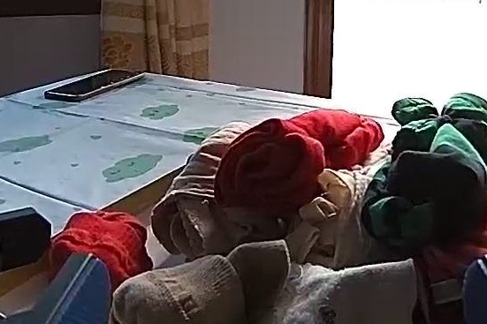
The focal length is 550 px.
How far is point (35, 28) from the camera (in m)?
1.426
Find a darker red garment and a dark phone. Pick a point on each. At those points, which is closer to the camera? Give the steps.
Darker red garment: at (349, 138), depth ≈ 40.1 cm
Dark phone: at (89, 86), depth ≈ 86.8 cm
Compare the depths: 40.1 < 86.8
Answer: darker red garment
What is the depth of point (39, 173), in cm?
52.3
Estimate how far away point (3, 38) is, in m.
1.445
